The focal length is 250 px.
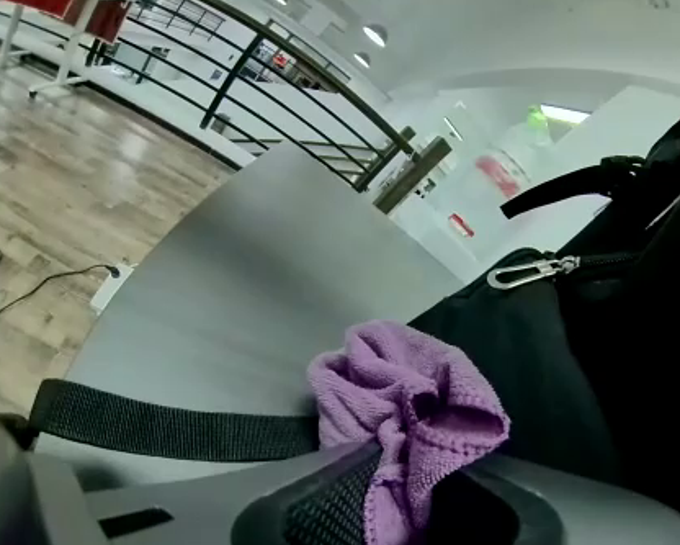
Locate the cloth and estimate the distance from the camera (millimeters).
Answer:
[406, 408], 88 millimeters

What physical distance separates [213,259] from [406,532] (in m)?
0.200

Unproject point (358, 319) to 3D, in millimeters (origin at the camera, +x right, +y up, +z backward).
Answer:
(18, -47, -242)

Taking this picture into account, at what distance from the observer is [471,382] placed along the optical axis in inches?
3.12

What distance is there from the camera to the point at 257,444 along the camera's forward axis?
0.105 metres

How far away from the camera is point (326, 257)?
0.292m

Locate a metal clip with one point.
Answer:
(533, 270)

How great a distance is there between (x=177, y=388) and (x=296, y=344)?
8.2 cm

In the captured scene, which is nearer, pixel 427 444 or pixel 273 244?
pixel 427 444

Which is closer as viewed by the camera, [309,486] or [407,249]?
[309,486]

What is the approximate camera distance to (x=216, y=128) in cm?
212.8

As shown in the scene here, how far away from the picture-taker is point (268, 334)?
0.530ft

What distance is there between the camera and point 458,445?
0.065 m

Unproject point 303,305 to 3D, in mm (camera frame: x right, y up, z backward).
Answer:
(-31, -26, -205)

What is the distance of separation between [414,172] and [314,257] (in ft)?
7.040

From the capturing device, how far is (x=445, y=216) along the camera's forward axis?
2.691ft

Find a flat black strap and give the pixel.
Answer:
(169,427)

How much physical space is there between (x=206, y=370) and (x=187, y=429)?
0.105 ft

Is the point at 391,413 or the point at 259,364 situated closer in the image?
the point at 391,413

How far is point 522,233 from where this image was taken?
779mm
